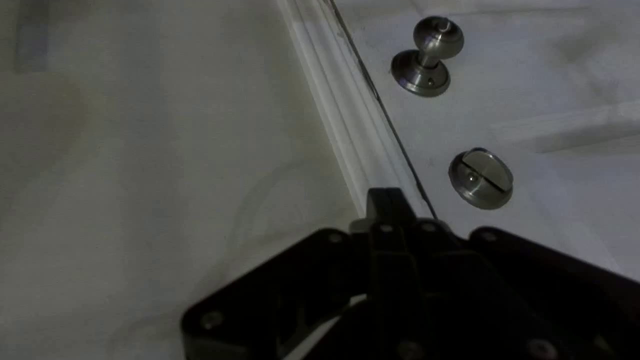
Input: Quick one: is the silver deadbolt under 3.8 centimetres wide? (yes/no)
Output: No
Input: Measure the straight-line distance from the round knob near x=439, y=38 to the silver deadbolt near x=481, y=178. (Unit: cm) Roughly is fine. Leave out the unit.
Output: 14
